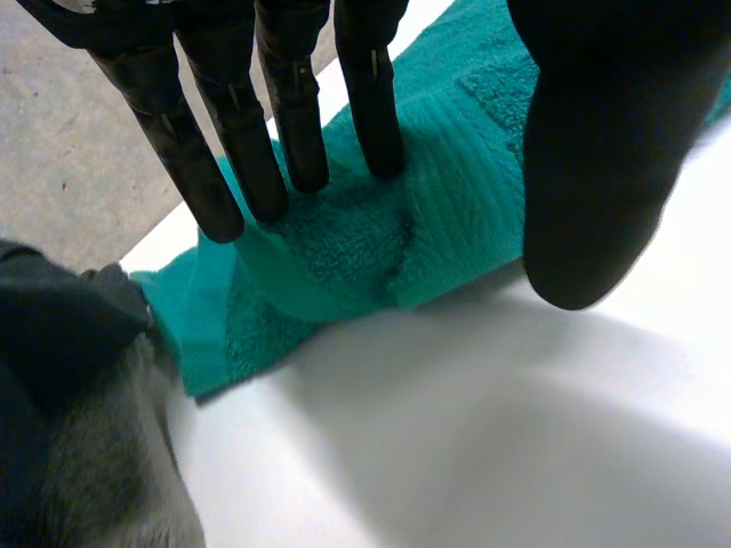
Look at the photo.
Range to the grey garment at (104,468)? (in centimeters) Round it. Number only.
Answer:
16
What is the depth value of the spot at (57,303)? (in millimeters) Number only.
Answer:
139
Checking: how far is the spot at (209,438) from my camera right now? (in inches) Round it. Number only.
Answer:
7
